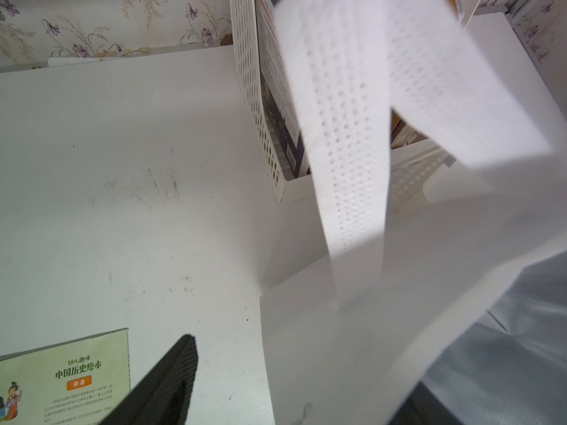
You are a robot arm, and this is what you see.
Could you estimate how far the point at column 42, row 358 is from the camera?
1. 31.0 cm 2. 16.3 cm 3. 8.5 cm 4. 59.0 cm
Answer: 1.
Can you measure the point at column 184, row 210 to the point at column 81, row 201?
1. 8.5 cm 2. 15.6 cm
Answer: 2.
Give me the range from the camera to the point at column 81, row 201.
1. 24.0 cm 2. 36.4 cm
Answer: 2.
depth from camera for the point at column 201, row 255
1. 36.4 cm 2. 7.2 cm 3. 12.4 cm 4. 21.3 cm
Answer: 1.
Estimate the camera's range to the point at column 216, row 143.
1. 20.0 cm 2. 41.2 cm 3. 9.7 cm
Answer: 2.
